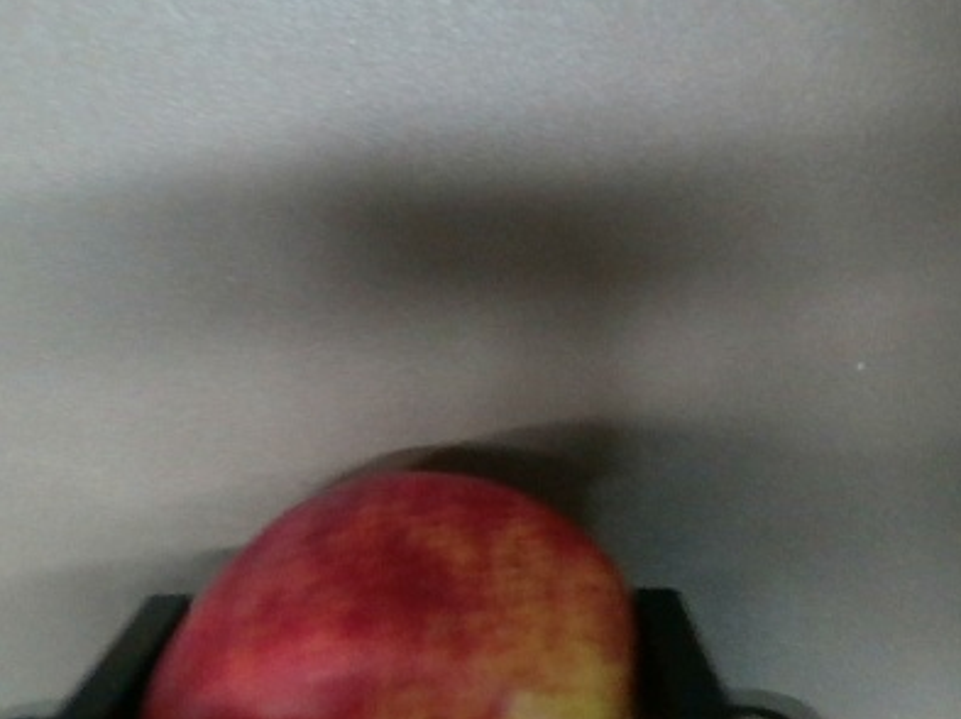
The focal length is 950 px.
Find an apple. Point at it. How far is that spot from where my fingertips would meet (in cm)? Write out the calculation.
Where the fingertips would meet: pixel (415, 630), depth ~ 16.4 cm
Apple: pixel (404, 671), depth ~ 11.1 cm
Ahead = object depth - fingertip depth = 11.1 - 16.4 = -5.3 cm
Right of the fingertips ~ 0.2 cm
Down from the fingertips ~ -1.5 cm
Straight-line distance = sqrt(ahead**2 + right**2 + down**2) = sqrt((-5.3)**2 + 0.2**2 + (-1.5)**2) = 5.5 cm
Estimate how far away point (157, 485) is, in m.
0.164
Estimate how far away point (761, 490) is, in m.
0.165
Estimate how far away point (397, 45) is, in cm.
14.6
